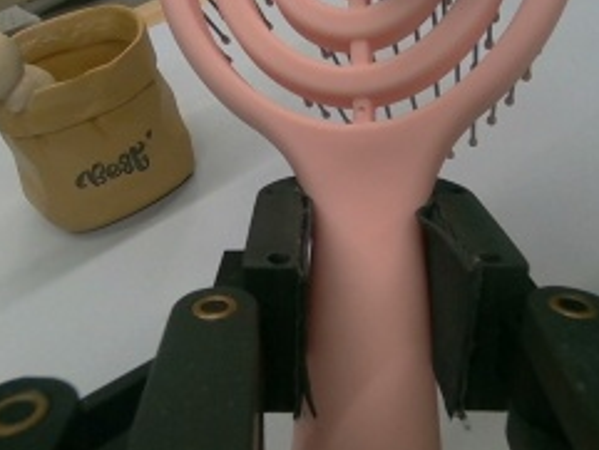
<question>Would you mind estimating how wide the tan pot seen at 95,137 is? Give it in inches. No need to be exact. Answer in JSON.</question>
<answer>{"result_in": 3}</answer>
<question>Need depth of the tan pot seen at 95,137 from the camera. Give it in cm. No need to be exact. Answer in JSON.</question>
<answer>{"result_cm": 23}</answer>
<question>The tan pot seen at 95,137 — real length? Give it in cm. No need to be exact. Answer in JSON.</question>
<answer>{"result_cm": 10}</answer>
